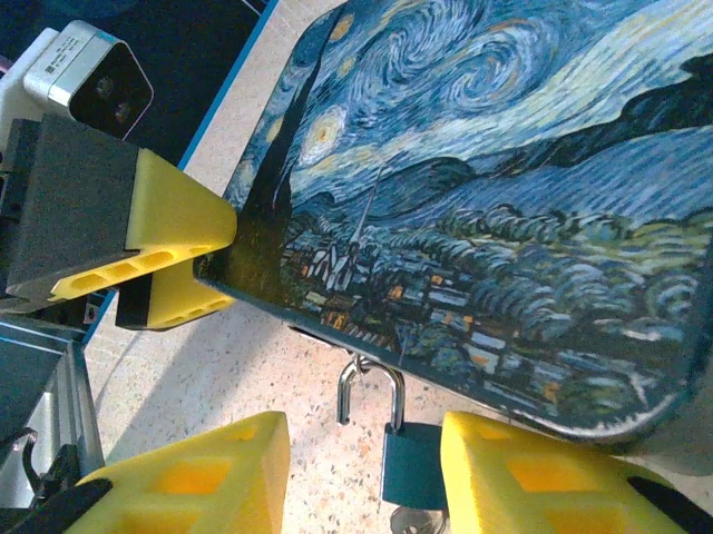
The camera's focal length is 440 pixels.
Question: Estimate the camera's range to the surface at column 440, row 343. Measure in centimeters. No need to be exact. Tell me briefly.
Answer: 8 centimeters, roughly.

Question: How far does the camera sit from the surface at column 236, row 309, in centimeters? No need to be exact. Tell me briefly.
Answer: 30 centimeters.

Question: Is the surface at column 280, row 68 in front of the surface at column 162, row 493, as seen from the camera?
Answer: No.

